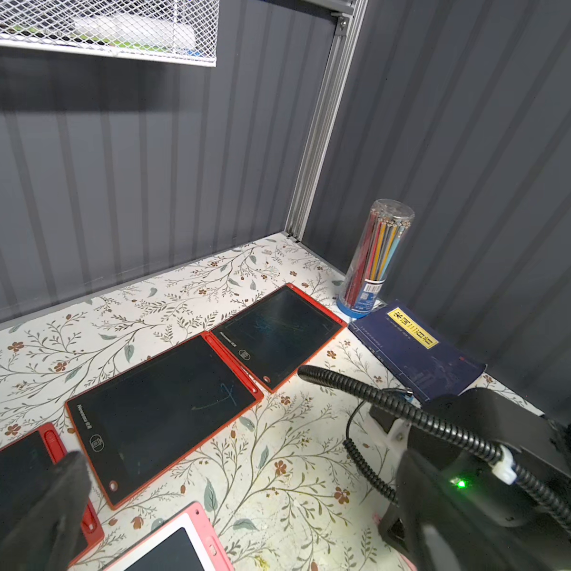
hand-frame displacement to the pink tablet at pixel x=181, y=546: 6 cm left; 27 cm down; 11 cm forward
side offset from the gripper to the red tablet at pixel x=146, y=417: 12 cm left
fingertip approach offset of the red tablet at pixel x=146, y=417: 22 cm
